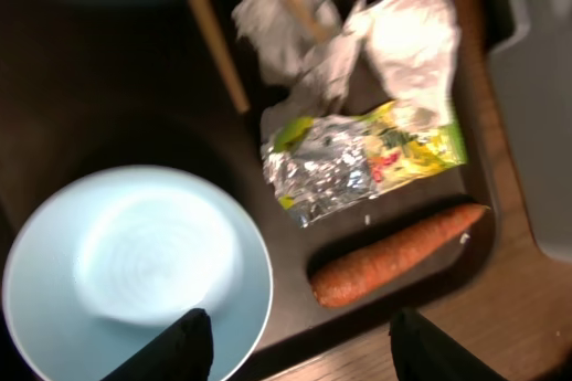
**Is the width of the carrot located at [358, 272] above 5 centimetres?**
no

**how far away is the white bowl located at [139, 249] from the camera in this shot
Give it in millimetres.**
about 209 millimetres

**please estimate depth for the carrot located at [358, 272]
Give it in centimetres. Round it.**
about 21 centimetres

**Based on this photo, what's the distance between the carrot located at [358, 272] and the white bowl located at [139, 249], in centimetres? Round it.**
about 13 centimetres

